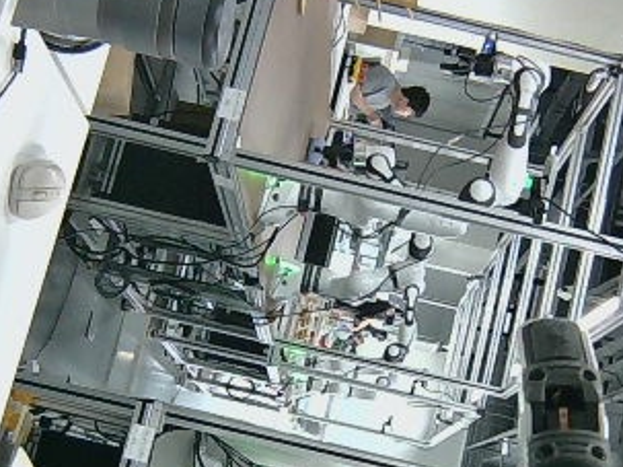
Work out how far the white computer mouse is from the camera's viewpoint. About 1.050 meters.
